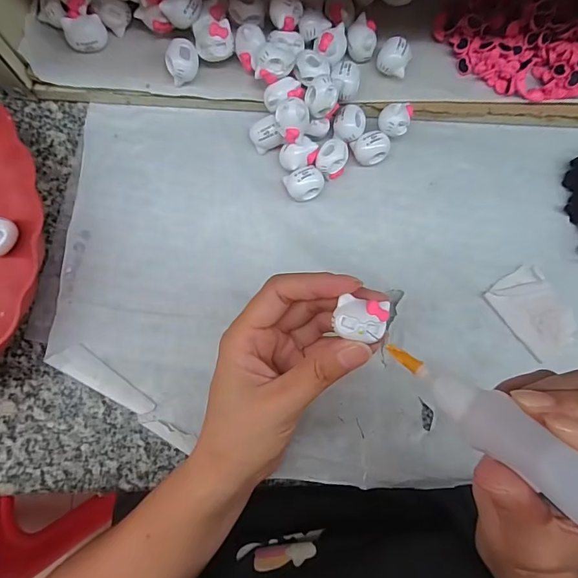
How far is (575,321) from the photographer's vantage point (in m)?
0.287

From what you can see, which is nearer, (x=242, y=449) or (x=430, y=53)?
(x=242, y=449)

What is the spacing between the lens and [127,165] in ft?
0.945

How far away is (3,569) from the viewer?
0.536 m

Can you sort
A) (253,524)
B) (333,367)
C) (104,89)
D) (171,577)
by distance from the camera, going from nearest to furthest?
(333,367) → (171,577) → (104,89) → (253,524)

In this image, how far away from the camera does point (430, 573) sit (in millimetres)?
222

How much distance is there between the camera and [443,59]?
11.70 inches

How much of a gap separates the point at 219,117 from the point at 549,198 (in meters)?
0.248

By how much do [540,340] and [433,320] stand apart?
0.245ft

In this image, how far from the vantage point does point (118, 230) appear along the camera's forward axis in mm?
281

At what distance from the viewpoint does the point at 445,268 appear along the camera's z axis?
0.291 metres

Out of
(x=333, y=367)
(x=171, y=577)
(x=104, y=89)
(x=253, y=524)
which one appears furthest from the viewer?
(x=253, y=524)

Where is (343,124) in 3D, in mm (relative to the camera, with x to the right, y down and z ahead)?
(37, -112, 281)

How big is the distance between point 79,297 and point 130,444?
101 mm

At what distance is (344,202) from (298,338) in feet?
0.378

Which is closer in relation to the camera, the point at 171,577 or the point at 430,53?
the point at 171,577

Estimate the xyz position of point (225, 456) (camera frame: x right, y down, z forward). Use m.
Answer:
(-0.030, 0.079, 0.196)

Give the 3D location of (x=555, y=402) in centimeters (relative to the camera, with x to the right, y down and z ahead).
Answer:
(9.2, 3.9, 14.2)

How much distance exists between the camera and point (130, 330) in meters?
0.270

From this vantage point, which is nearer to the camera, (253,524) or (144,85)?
(144,85)

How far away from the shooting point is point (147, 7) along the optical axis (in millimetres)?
262

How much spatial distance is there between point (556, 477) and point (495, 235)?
0.207m

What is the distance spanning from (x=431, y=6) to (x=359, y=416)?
0.984 feet
